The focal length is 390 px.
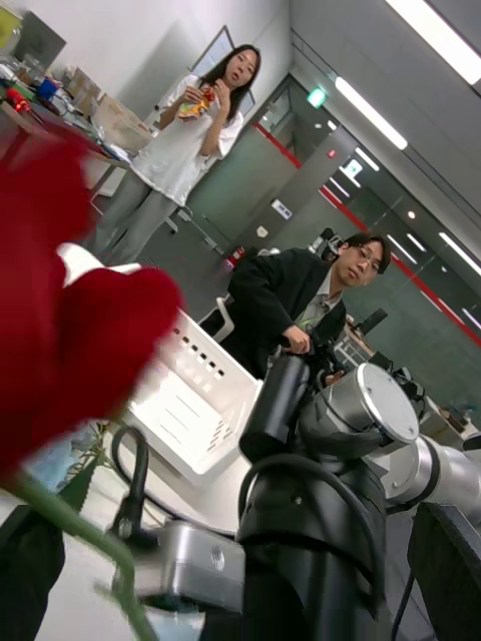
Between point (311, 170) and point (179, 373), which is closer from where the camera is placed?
point (179, 373)

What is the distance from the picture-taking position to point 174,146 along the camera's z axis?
84.72 inches

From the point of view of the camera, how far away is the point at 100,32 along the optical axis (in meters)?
2.370

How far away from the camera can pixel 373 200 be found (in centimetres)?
512.9

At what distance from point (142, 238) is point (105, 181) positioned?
156.8 cm

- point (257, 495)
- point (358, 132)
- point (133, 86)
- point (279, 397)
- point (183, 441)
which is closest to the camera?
point (257, 495)

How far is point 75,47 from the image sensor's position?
2.313m

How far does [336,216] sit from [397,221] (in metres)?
0.787

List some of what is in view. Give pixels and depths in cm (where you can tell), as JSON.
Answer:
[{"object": "rose bloom", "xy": [69, 331]}, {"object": "white box", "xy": [189, 401], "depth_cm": 77.9}]

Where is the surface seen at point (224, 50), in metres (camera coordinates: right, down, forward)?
(-0.108, -2.183, 3.136)

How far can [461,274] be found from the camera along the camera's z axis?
5.019 metres

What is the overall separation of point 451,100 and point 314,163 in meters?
2.054

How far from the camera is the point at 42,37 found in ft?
6.562

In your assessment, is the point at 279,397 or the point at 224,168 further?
the point at 224,168

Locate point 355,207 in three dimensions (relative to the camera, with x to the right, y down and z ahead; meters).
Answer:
(1.541, -1.493, 5.170)

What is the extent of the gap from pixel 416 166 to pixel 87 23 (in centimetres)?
383.5

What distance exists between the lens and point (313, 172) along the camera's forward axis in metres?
5.183

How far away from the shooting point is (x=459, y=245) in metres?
5.029
